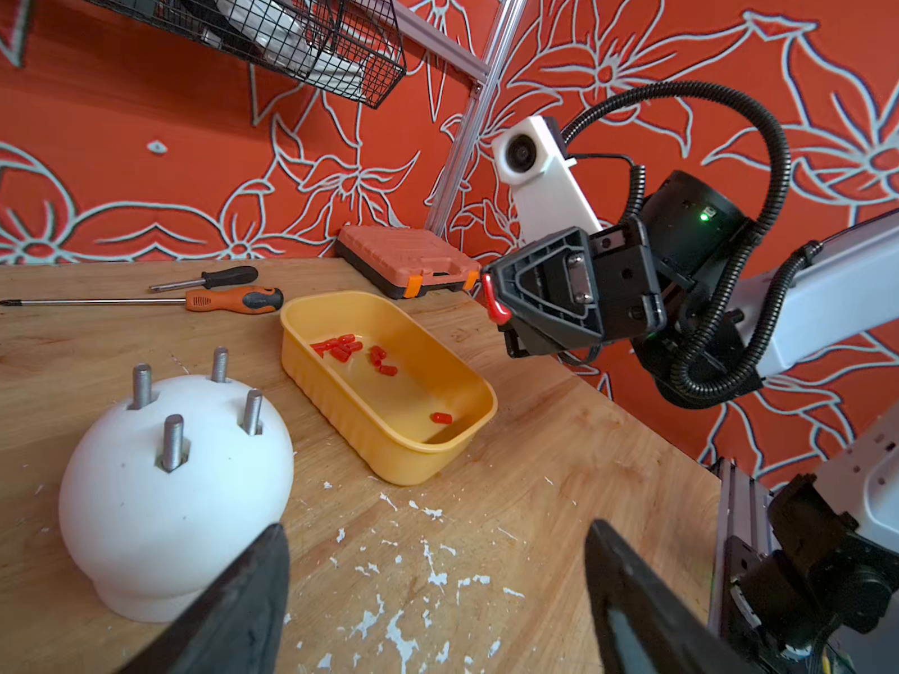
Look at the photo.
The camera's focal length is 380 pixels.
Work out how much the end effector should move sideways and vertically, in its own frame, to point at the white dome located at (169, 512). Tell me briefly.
Go 0.128 meters left and 0.070 meters down.
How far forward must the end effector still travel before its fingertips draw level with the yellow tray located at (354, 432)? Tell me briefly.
Still 0.217 meters.
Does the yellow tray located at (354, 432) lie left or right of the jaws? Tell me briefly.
The yellow tray located at (354, 432)? left.
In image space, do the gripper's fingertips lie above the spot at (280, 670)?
Yes.
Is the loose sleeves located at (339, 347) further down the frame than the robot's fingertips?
No.
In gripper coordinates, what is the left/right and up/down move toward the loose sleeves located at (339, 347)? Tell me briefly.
The gripper should go 0.121 meters left and 0.157 meters down.
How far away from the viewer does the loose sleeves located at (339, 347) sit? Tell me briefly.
Roughly 0.491 meters.
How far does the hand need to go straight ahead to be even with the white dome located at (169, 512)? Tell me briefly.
Something like 0.063 meters.
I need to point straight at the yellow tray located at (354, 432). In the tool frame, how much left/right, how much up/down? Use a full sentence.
It's 0.076 meters left and 0.160 meters down in the gripper's frame.
